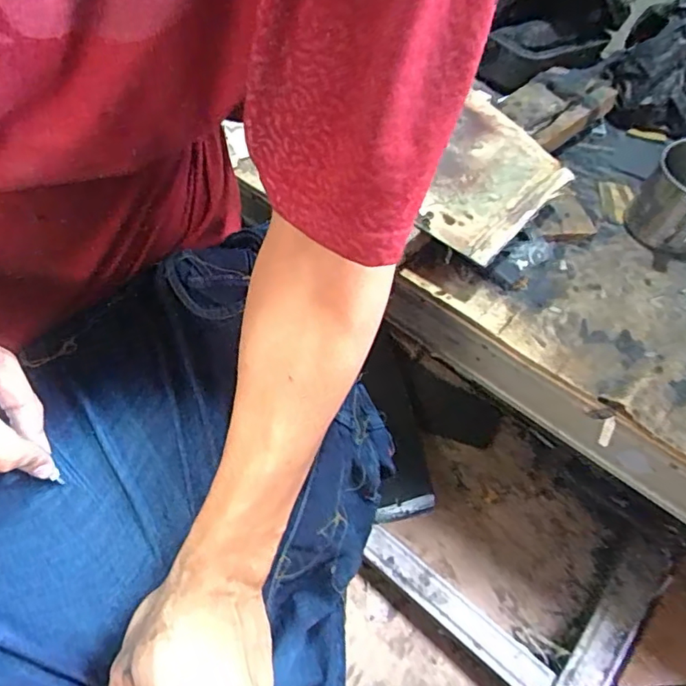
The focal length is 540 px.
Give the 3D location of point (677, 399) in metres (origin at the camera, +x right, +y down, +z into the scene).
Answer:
(0.252, 0.044, 0.467)

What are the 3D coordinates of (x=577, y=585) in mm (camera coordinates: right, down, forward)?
(451, 485, 1179)

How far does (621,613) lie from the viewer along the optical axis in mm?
1140

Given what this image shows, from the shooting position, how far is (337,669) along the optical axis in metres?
0.511

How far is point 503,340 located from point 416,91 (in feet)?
0.991

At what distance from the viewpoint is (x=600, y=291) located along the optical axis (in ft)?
1.723

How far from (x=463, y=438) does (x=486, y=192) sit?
0.901 m

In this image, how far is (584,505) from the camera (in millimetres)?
1241

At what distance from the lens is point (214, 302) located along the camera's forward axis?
15.49 inches

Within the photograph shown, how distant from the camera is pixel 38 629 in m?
0.303

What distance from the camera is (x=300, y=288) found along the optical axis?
0.979 ft

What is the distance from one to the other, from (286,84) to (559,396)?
1.173 ft

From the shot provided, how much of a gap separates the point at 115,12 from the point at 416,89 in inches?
4.85

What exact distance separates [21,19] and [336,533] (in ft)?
1.234

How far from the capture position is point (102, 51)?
213 mm

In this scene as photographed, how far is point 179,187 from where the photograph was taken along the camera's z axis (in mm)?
394

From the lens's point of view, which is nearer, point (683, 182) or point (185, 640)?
point (185, 640)

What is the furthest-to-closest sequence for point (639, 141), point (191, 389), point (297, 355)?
point (639, 141)
point (191, 389)
point (297, 355)

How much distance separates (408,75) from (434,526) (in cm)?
113.5

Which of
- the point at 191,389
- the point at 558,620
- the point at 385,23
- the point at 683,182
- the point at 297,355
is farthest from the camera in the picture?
the point at 558,620

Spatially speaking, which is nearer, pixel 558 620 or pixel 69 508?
pixel 69 508

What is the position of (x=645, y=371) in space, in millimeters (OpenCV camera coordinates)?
(234, 22, 478)
